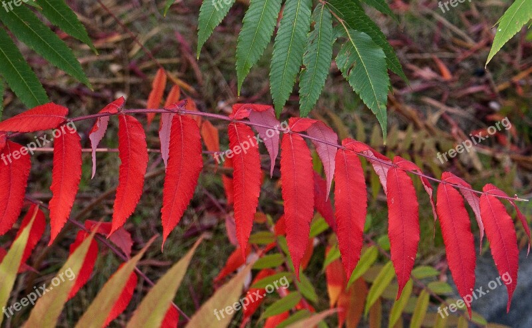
Q1. To grasp the green leaf at pixel (315, 60), what opening width is needed? Round it.
A1. ~0.02 m

Q2. What's the actual width across the pointed leaflet at pixel (296, 194)? Round it.
A2. ~0.02 m

Q3. Before I go further, how long is the pointed leaflet at pixel (296, 194)? Round it.
A3. ~0.10 m

Q4. How long is it, the green leaf at pixel (315, 60)? Round it.
A4. ~0.08 m

Q5. Guess how far the green leaf at pixel (315, 60) is from the lens. Round it.
A5. ~0.53 m

